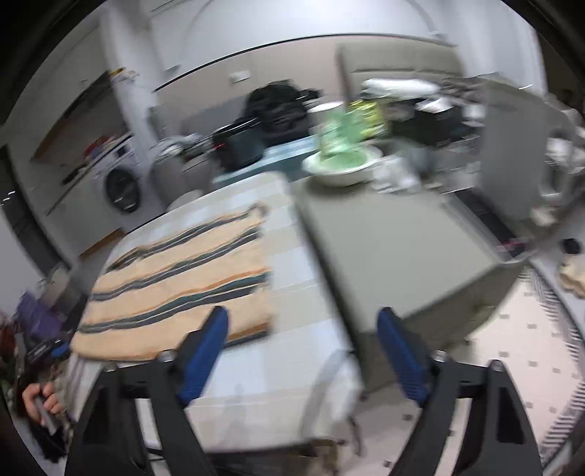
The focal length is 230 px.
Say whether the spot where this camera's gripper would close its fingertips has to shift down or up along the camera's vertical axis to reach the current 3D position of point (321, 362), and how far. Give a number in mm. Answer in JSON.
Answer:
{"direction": "down", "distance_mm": 95}

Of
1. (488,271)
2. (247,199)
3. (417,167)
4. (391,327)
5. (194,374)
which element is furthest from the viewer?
(247,199)

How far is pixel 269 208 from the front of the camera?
51.4 cm

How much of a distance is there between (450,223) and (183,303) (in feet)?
1.54

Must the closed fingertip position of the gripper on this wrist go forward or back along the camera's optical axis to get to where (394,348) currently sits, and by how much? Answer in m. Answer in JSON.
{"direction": "back", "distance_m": 0.044}

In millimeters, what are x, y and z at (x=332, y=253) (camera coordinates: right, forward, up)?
(41, 300, 0)

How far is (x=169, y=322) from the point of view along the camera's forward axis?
0.34 metres

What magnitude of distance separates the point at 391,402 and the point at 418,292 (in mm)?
565

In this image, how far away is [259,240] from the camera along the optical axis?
0.43 metres

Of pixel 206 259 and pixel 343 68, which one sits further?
pixel 343 68

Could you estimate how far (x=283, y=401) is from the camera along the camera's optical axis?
221 millimetres

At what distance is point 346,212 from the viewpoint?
0.35 metres

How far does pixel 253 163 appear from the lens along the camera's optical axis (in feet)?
3.57

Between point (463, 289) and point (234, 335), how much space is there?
1.044 feet

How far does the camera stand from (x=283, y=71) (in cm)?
187.4

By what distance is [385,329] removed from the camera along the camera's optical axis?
0.313 feet

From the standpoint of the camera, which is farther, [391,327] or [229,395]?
[229,395]

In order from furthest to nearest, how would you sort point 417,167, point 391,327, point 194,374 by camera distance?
point 417,167 → point 391,327 → point 194,374

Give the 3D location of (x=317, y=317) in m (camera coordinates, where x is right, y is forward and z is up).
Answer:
(0.022, 0.294, -0.086)

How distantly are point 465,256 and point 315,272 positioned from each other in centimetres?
22.8

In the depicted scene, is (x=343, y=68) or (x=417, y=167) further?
(x=343, y=68)

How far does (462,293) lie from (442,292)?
0.139 ft

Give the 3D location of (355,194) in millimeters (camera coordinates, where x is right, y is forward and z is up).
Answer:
(96, 386, 106)

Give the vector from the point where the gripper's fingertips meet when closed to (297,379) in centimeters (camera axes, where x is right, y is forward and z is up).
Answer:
(-0.6, 11.0, -11.4)

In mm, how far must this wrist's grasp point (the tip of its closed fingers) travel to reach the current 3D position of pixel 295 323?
175

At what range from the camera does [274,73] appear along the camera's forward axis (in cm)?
186.6

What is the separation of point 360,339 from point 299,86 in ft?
8.79
